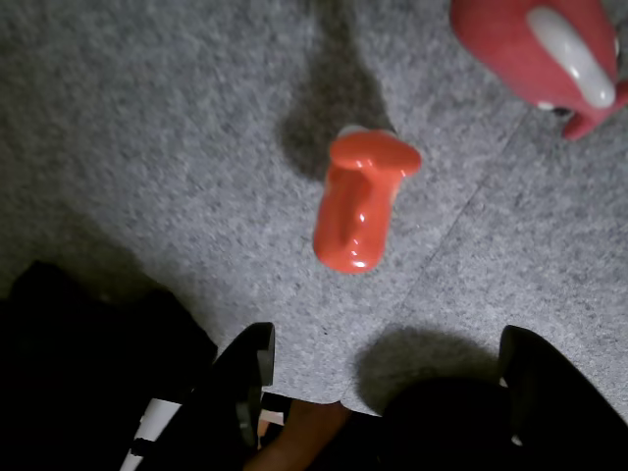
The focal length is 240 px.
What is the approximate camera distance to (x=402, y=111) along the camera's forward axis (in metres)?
0.149

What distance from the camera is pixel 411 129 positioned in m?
0.153

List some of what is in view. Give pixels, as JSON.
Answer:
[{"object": "shrimp sushi", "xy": [358, 201]}, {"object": "red-pink toy", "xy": [519, 48]}]

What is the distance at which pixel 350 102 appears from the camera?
150 mm
